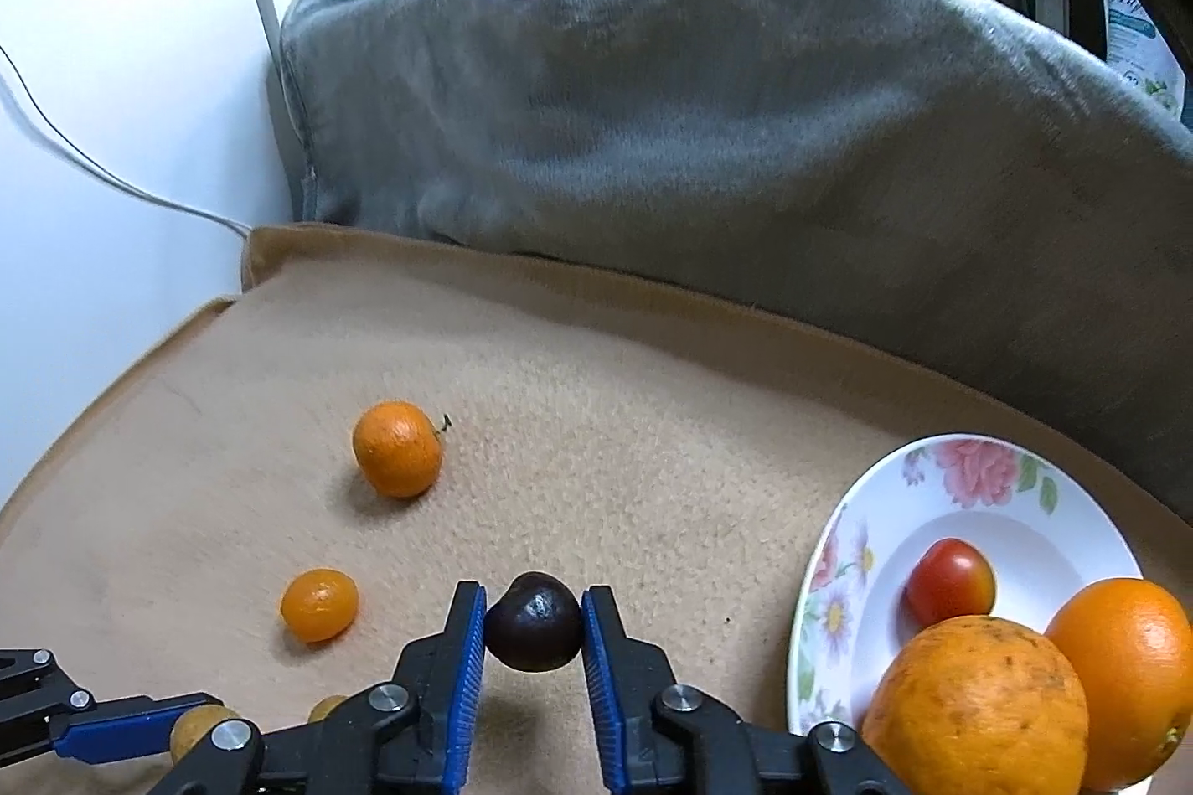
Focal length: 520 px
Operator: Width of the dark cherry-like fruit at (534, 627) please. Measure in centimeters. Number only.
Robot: 2.2
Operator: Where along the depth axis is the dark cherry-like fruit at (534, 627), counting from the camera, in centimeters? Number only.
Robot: 11.1
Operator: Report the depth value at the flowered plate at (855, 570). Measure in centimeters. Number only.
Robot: 12.9
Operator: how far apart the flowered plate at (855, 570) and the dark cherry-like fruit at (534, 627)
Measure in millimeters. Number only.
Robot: 98
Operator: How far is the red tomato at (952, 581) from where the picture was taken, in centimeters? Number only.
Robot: 11.4
